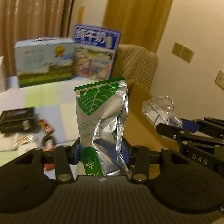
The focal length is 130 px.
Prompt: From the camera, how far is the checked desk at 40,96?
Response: around 0.481 metres

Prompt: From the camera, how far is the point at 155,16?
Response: around 0.675 metres

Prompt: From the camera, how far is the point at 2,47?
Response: around 0.855 metres

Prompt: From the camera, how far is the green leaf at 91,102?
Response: around 0.135 metres

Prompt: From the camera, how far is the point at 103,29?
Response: around 0.506 metres

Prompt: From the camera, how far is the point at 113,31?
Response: around 0.514 metres

